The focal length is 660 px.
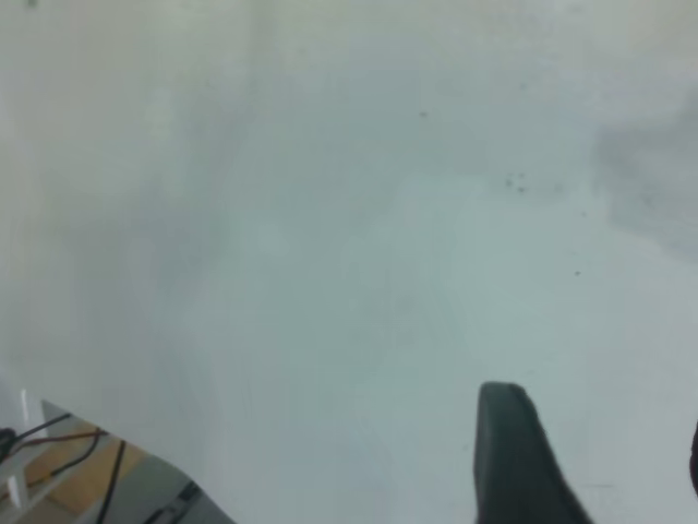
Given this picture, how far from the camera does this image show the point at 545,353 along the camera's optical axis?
24.2 centimetres

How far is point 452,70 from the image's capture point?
0.705ft

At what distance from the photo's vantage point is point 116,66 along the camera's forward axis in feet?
0.904

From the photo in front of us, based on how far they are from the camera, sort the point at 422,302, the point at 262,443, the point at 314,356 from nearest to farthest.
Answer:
the point at 422,302, the point at 314,356, the point at 262,443

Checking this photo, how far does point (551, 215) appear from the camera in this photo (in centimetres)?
22.0

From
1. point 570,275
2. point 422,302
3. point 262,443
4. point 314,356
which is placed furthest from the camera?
point 262,443

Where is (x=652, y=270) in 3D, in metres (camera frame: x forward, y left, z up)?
(0.213, -0.099, -0.001)

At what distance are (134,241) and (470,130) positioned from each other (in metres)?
0.173

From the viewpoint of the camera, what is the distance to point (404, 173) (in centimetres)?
23.8

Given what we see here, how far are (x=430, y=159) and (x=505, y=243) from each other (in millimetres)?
39

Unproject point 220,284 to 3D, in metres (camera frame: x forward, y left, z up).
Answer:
(0.301, 0.056, -0.008)

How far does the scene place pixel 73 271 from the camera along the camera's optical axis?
1.129 ft

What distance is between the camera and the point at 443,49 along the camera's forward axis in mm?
213

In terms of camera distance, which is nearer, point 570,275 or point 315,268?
point 570,275

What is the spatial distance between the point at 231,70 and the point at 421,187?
8.5 centimetres

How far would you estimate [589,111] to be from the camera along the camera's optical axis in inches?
7.95

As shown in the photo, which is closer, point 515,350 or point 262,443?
point 515,350

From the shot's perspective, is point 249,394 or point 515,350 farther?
point 249,394

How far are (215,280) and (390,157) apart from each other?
109mm

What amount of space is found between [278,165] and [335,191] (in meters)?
0.026

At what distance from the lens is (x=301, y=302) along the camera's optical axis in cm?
28.5

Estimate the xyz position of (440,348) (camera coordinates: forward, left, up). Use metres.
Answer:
(0.262, -0.038, -0.032)

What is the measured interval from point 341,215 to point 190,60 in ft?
0.275
